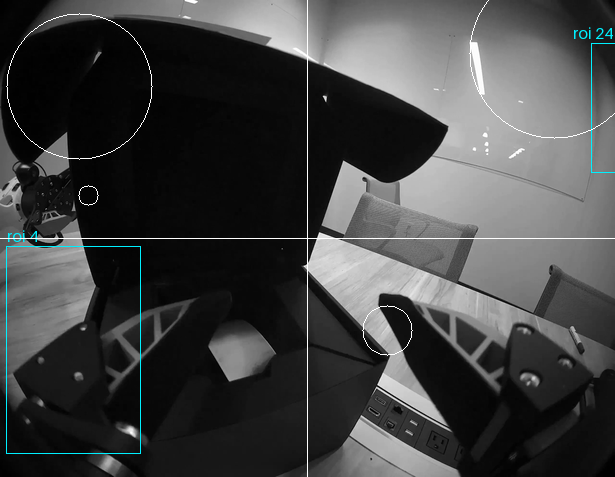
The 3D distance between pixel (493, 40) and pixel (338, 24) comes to 176.5 cm.
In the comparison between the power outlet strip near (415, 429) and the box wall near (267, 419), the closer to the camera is the box wall.
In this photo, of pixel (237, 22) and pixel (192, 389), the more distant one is pixel (237, 22).
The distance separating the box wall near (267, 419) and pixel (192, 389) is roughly 5.1 cm.
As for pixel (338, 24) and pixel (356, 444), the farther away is pixel (338, 24).
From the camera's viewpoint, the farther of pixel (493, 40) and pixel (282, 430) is pixel (493, 40).
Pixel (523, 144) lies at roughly 162.3 cm from the camera.
